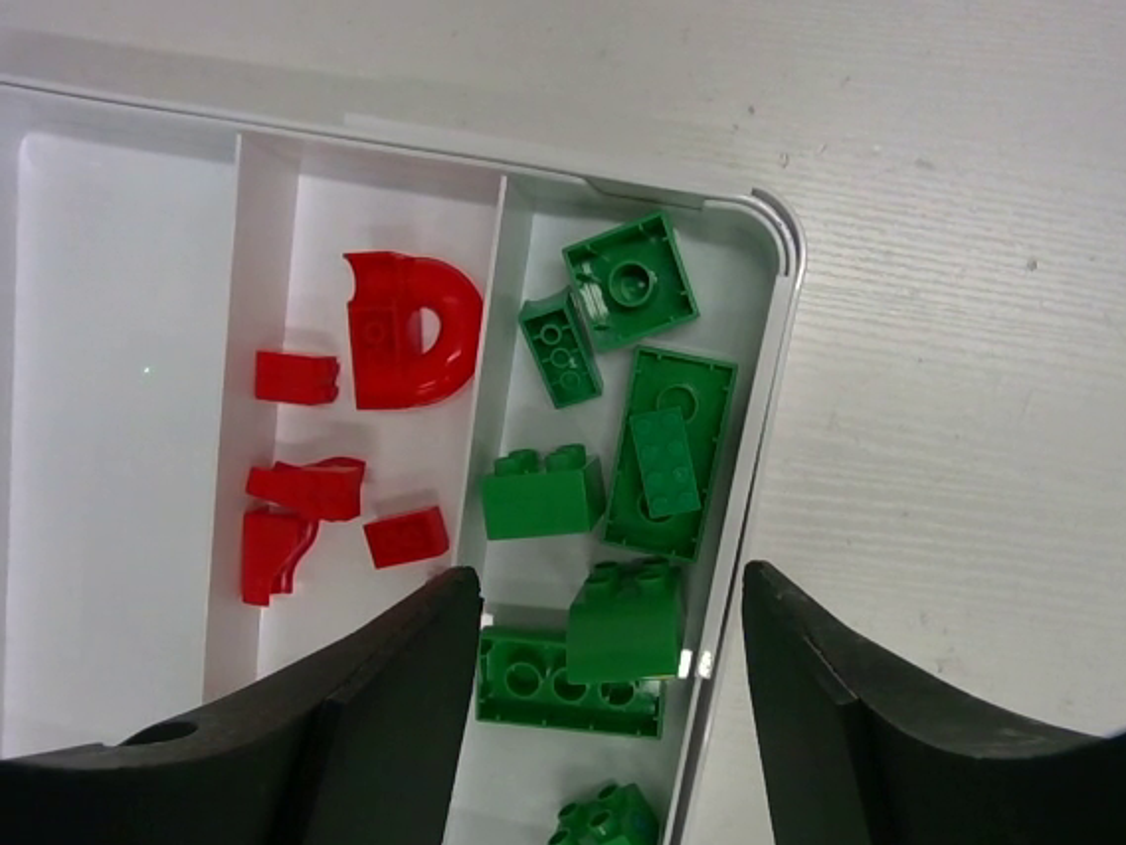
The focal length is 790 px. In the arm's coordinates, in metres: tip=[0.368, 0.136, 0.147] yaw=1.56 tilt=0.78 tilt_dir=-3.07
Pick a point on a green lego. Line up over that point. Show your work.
Green lego: pixel (604, 842)
Spot straight below the gripper: (646, 515)
Offset right in the picture: about -0.015 m
Offset up in the picture: about -0.105 m
Picture right, in the arm's axes = (cos(yaw), sin(yaw)) = (cos(1.56), sin(1.56)) = (0.011, 1.000)
Picture up, in the arm's axes = (-sin(yaw), cos(yaw)) = (-1.000, 0.011)
Move = offset right * picture right + offset up * picture up = -0.015 * (0.011, 1.000) + (-0.105) * (-1.000, 0.011) = (0.105, -0.016) m
Goal = tip + move = (0.368, 0.136) + (0.105, -0.016) = (0.473, 0.120) m
Length of the move = sqrt(0.105^2 + (-0.016)^2) = 0.106 m
Lined up to begin with (within 0.02 m)? 0.106 >= 0.02, so no
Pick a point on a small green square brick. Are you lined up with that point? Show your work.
Small green square brick: pixel (626, 612)
Spot straight below the gripper: (646, 515)
Offset right in the picture: about -0.006 m
Offset up in the picture: about -0.026 m
Picture right, in the arm's axes = (cos(yaw), sin(yaw)) = (cos(1.56), sin(1.56)) = (0.011, 1.000)
Picture up, in the arm's axes = (-sin(yaw), cos(yaw)) = (-1.000, 0.011)
Move = offset right * picture right + offset up * picture up = -0.006 * (0.011, 1.000) + (-0.026) * (-1.000, 0.011) = (0.026, -0.006) m
Goal = tip + move = (0.368, 0.136) + (0.026, -0.006) = (0.394, 0.130) m
Length of the move = sqrt(0.026^2 + (-0.006)^2) = 0.027 m
Lined up (within 0.02 m)? 0.027 >= 0.02, so no
